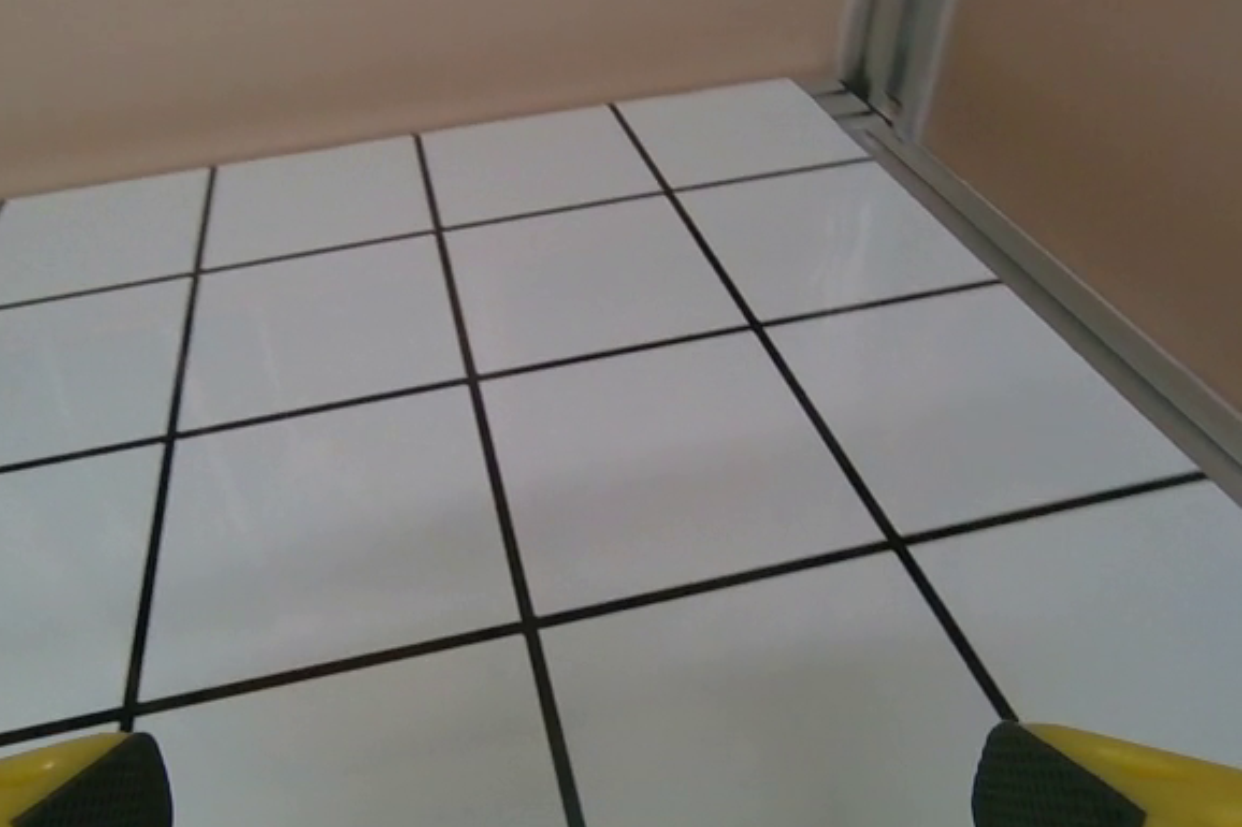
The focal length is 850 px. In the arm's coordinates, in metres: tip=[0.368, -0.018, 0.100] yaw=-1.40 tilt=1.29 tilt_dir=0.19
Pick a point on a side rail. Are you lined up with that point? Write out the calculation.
Side rail: at (1043, 271)
Spot straight below the gripper: below the image
Gap right in the image ~ 0.185 m
Gap up in the image ~ 0.251 m
Image right, in the arm's axes = (cos(yaw), sin(yaw)) = (cos(-1.40), sin(-1.40)) = (0.170, -0.985)
Image up, in the arm's axes = (-sin(yaw), cos(yaw)) = (0.985, 0.170)
Move = gap right * image right + gap up * image up = 0.185 * (0.170, -0.985) + 0.251 * (0.985, 0.170) = (0.279, -0.140) m
Target = tip + move = (0.368, -0.018) + (0.279, -0.140) = (0.647, -0.158) m
Length of the move = sqrt(0.279**2 + (-0.140)**2) = 0.312 m
Lined up (within 0.02 m)? 0.312 >= 0.02, so no
